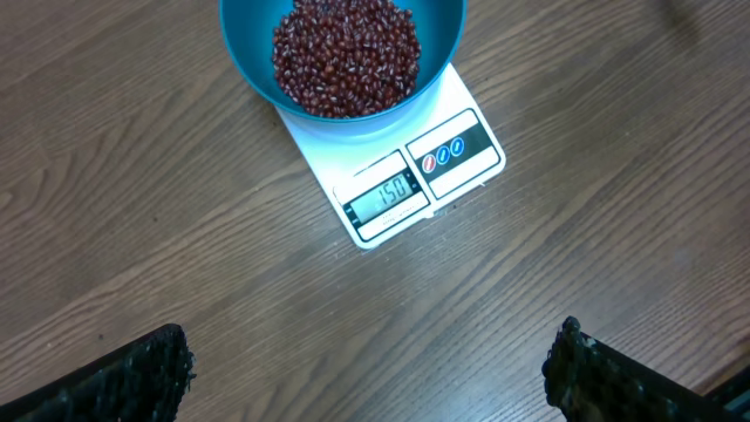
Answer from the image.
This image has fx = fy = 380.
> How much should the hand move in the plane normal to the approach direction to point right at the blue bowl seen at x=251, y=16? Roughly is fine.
It's 10 centimeters left and 8 centimeters up in the gripper's frame.
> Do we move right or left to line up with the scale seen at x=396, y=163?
From what I can see, right.
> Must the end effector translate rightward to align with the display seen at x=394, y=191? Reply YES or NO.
YES
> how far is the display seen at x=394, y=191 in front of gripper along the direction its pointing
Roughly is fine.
24 centimeters ahead.
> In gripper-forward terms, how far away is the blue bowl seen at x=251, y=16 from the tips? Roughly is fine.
It's 25 centimeters.
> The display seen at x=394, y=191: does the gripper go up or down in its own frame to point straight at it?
In the tool frame, the vertical direction toward the display seen at x=394, y=191 is down.
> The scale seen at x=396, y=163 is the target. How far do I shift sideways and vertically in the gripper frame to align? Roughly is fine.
Aligning the claw with the scale seen at x=396, y=163 in gripper coordinates takes 2 centimeters right and 4 centimeters down.
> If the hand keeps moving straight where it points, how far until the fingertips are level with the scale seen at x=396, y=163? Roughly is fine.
It's 24 centimeters.
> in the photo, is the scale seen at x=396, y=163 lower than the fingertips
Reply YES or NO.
NO.
